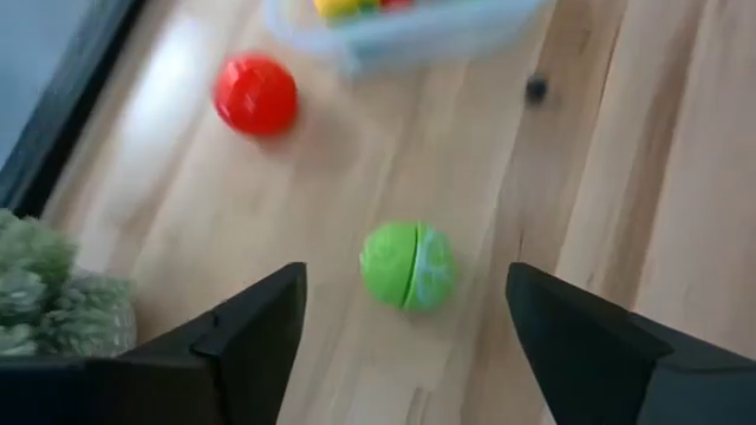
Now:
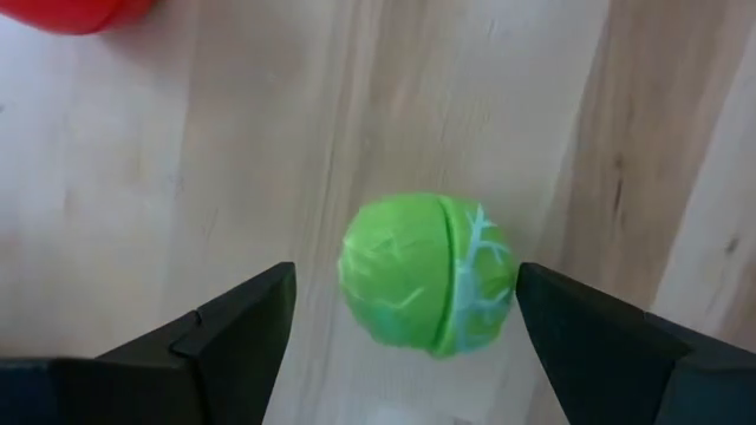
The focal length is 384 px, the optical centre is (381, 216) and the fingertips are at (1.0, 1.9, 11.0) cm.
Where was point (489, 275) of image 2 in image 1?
[435, 254]
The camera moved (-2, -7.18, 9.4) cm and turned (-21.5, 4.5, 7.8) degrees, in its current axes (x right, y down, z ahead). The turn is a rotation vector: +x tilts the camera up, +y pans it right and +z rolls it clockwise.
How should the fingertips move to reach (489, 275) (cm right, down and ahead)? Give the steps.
In image 1: (435, 254)
Lens distortion: small
Without the rotation = (435, 254) rotated by (21.5, -4.5, -7.8) degrees = (400, 102)
Disparity in y = 102 - 275 = -173 px
Pixels from centre = 102 - 216 = -114 px
Depth = (focal length * move down - pixels from centre * move ahead) / disparity = (384 * (-7.18) - (-114) * 9.4) / (-173) = (-2757.12 - (-1071.6)) / (-173) = -1685.52 / (-173) = 9.7 cm
Right of the camera = (x - centre x) * depth / focal length = (489 - 381) * 9.7 / 384 = 2.7 cm
Down from the camera = (y - centre y) * depth / focal length = (275 - 216) * 9.7 / 384 = 1.5 cm
Offset = (right, down, depth) - fingertips = (2.7, 1.5, 9.7) - (1.0, 1.9, 11.0) = (1.7, -0.4, -1.3) cm
Would the fingertips close on that exact spot? yes
